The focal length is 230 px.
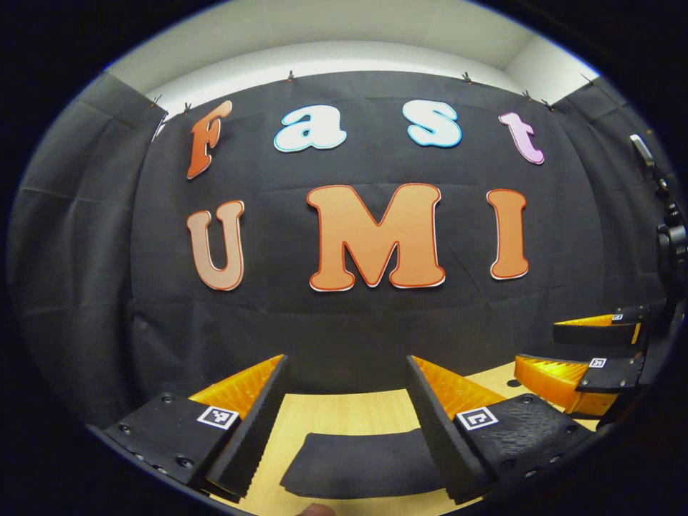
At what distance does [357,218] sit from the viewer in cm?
57.3

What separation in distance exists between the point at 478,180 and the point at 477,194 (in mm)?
53

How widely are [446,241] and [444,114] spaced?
0.481m

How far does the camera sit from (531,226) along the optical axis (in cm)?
51.2

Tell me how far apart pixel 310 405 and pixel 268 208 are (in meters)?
0.632

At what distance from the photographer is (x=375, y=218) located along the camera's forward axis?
1.876 ft

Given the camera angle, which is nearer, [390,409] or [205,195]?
[390,409]

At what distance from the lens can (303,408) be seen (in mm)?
482

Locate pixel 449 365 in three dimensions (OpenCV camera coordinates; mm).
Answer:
(321, 369, 574)

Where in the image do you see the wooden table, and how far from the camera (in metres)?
(348, 411), 0.462 metres

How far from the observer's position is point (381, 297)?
576mm

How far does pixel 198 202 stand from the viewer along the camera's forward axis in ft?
2.107

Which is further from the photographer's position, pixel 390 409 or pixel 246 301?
pixel 246 301

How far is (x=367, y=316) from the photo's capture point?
578mm

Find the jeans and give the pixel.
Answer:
(362, 466)

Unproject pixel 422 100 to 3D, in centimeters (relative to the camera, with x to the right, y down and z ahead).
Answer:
(25.3, -58.6, 54.9)

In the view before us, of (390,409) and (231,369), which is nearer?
(390,409)

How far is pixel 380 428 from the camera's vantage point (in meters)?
0.378

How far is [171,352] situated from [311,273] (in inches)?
26.53
